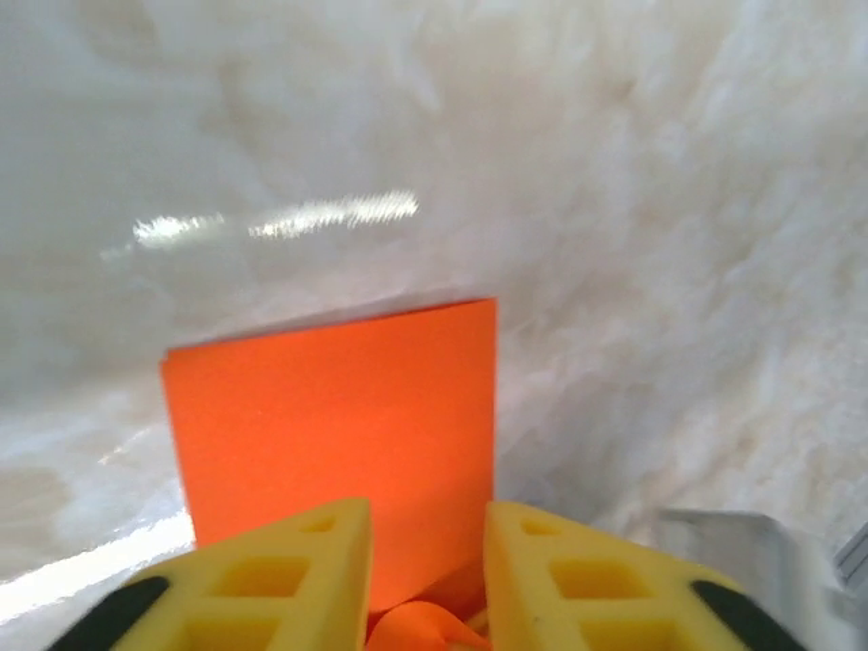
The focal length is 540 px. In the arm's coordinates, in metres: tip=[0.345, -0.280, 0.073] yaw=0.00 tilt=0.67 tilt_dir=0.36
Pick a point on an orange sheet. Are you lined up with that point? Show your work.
Orange sheet: pixel (293, 421)
Going straight down, the gripper lands at: (296, 419)
Offset right in the image ~ -0.001 m
Offset up in the image ~ 0.000 m
Image right, in the arm's axes = (cos(yaw), sin(yaw)) = (cos(0.00), sin(0.00)) = (1.000, 0.000)
Image up, in the arm's axes = (-sin(yaw), cos(yaw)) = (0.000, 1.000)
Move = offset right * image right + offset up * image up = -0.001 * (1.000, 0.000) + 0.000 * (0.000, 1.000) = (-0.001, 0.000) m
Target = tip + move = (0.345, -0.280) + (-0.001, 0.000) = (0.344, -0.280) m
Distance to move = sqrt((-0.001)**2 + 0.000**2) = 0.001 m
Lined up (within 0.02 m)? 0.001 < 0.02, so yes
